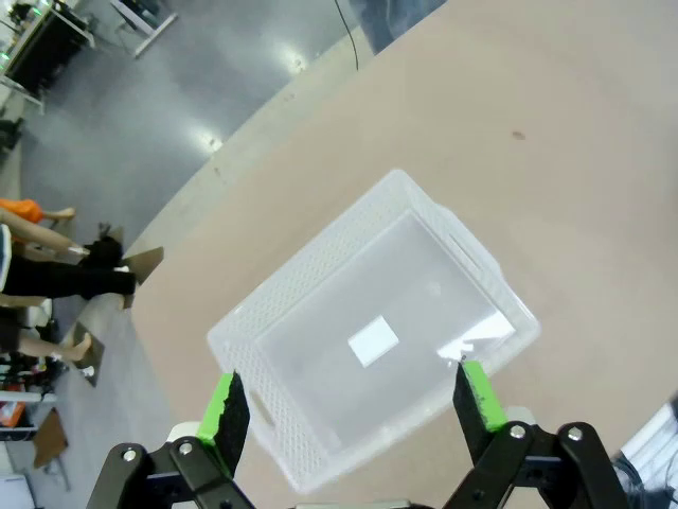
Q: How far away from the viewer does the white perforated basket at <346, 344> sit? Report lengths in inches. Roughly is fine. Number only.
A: 17
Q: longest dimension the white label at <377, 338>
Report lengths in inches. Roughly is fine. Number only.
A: 2
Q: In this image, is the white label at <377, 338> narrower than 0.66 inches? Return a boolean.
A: False
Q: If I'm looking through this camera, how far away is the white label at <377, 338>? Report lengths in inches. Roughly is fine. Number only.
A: 17
